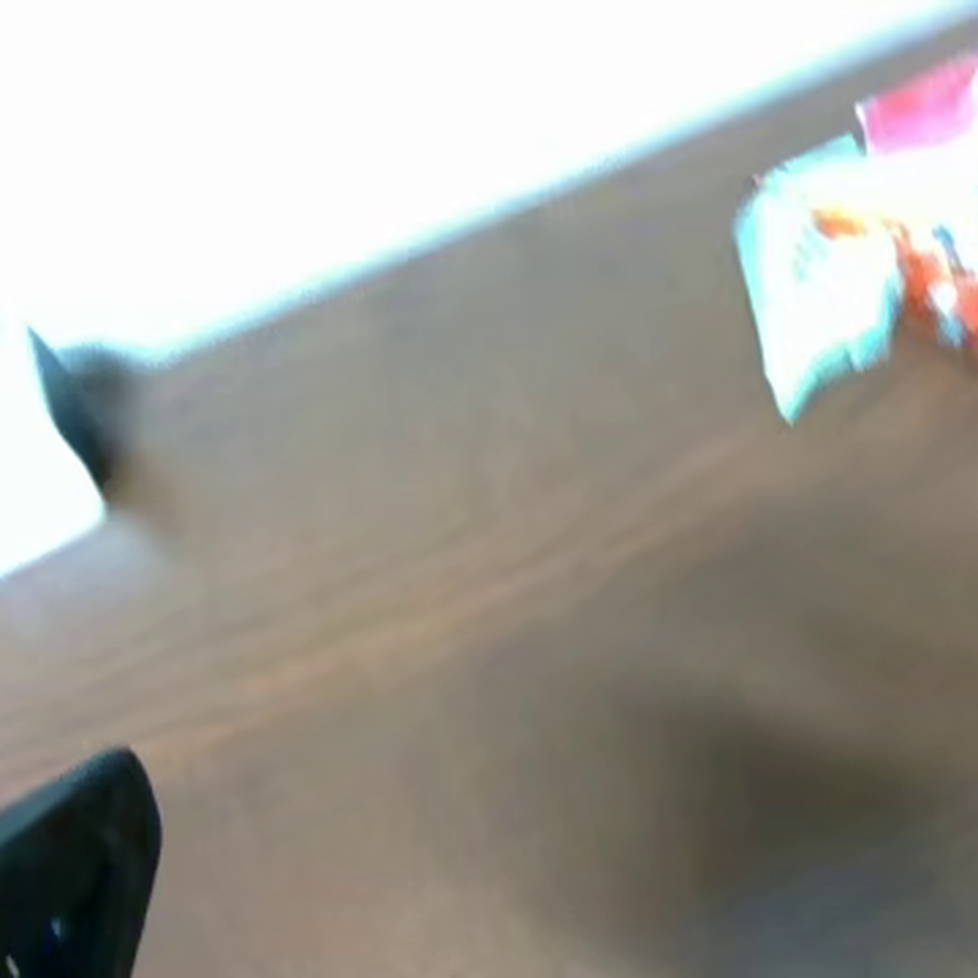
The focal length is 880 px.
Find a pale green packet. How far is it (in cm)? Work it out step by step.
Pixel: (819, 281)
Edge pixels: (748, 294), (897, 262)
Apparent size = sqrt((897 - 748)**2 + (294 - 262)**2) = 152 px
Physical size ~ 6.6 cm
Distance from the camera = focal length * physical size / apparent size = 880 * 6.6 / 152 = 38.2 cm
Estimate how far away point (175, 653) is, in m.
0.379
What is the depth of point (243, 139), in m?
0.521
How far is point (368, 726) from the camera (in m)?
0.325
